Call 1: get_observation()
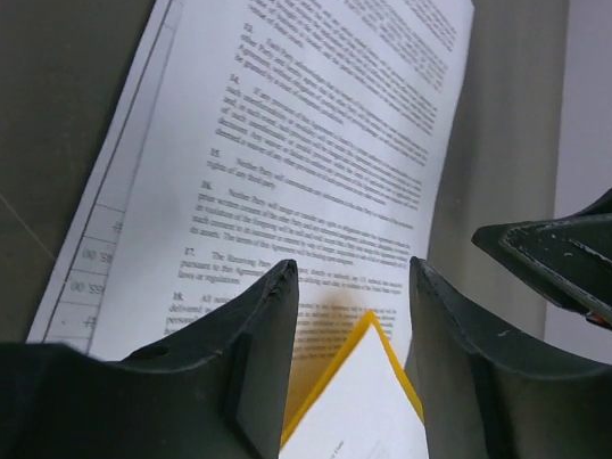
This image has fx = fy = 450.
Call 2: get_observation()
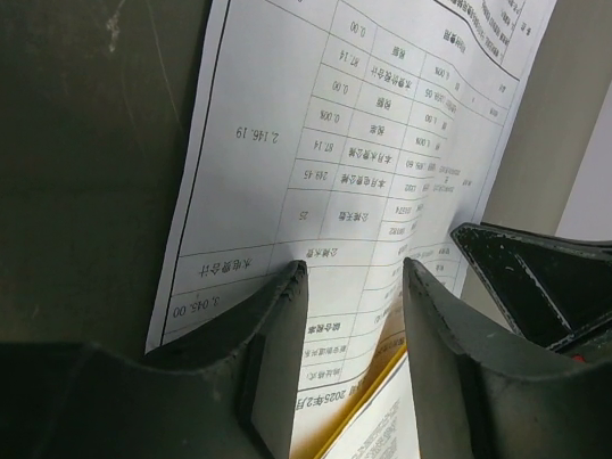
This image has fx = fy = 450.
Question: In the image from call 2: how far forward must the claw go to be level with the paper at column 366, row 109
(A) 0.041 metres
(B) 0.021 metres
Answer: A

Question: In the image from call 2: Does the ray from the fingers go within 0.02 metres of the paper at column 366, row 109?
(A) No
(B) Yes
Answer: A

